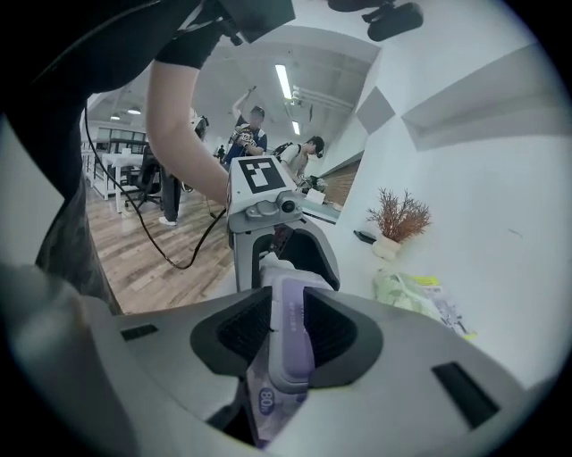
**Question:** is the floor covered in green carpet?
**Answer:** no, it's wood-look planks

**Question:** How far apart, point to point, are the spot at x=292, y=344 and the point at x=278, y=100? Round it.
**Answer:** 186 inches

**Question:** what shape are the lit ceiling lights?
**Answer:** long thin strips

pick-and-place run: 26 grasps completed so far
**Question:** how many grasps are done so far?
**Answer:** 26 grasps have been completed so far.

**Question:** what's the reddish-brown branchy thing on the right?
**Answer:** a dried-looking plant

